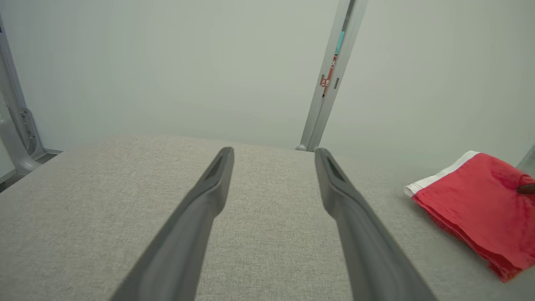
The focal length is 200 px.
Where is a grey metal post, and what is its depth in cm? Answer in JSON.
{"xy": [320, 113], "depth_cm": 72.0}
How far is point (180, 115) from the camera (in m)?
0.703
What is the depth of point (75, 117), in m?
0.692
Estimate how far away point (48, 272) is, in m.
0.165
